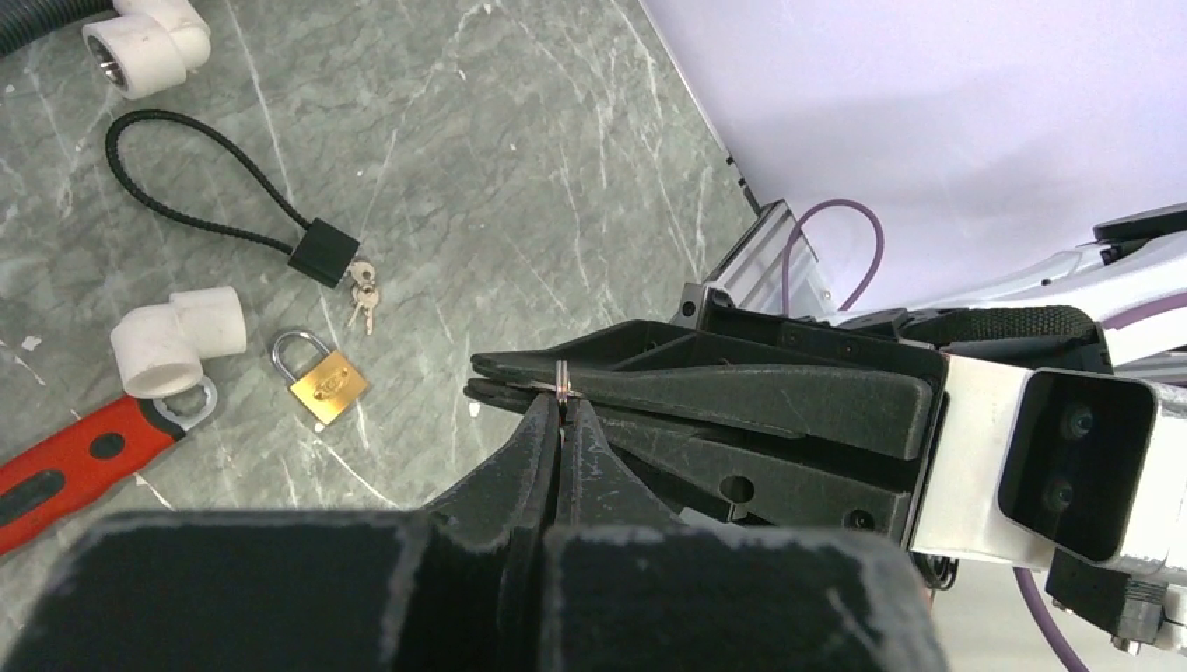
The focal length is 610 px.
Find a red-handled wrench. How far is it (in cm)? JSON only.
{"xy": [67, 469], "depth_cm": 28.3}
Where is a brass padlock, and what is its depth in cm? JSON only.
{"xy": [332, 385], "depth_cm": 37.0}
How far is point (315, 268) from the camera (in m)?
0.367
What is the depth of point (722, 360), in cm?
19.1
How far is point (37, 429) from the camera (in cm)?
29.1
